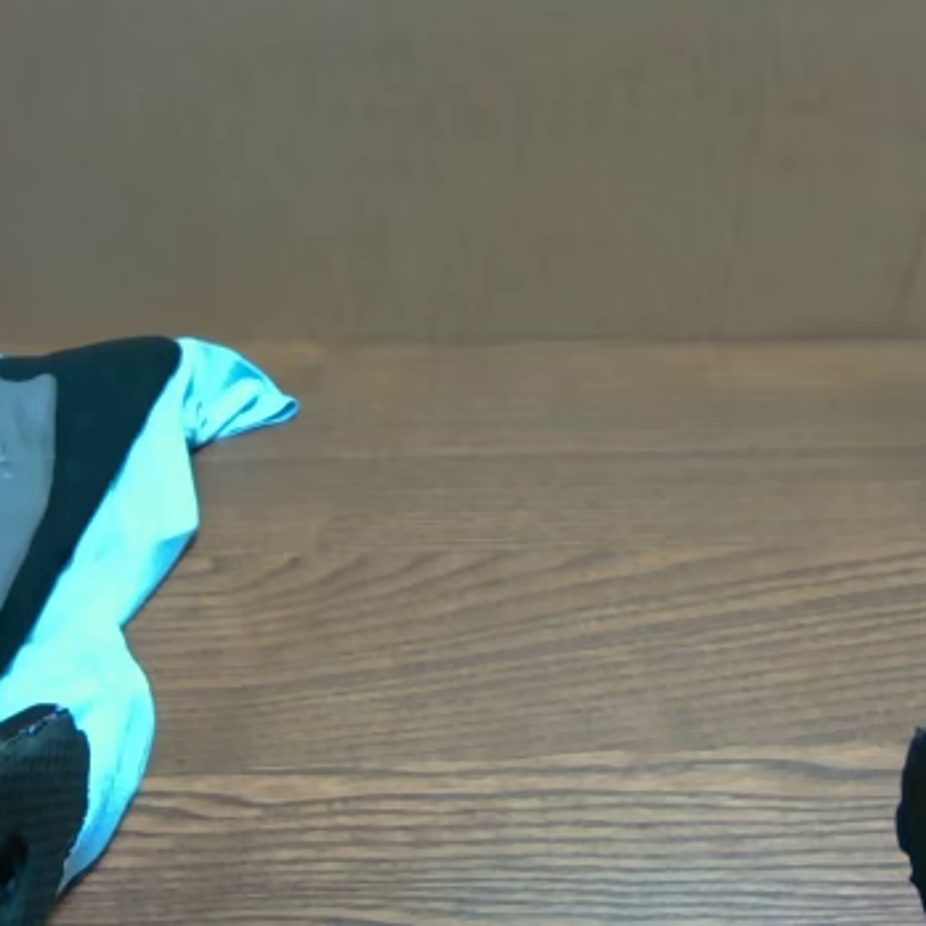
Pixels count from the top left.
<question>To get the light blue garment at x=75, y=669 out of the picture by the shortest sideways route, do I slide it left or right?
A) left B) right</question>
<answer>A) left</answer>
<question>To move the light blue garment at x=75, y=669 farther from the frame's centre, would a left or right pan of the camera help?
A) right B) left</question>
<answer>A) right</answer>
